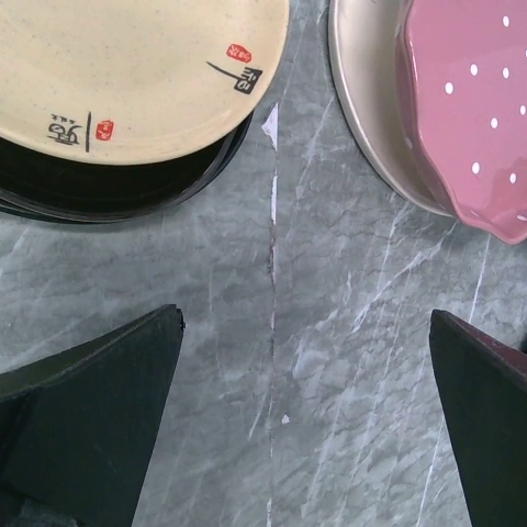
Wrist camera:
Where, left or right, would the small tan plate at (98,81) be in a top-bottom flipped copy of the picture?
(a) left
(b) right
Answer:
(a)
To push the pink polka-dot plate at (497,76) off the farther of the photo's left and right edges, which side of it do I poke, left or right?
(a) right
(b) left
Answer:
(a)
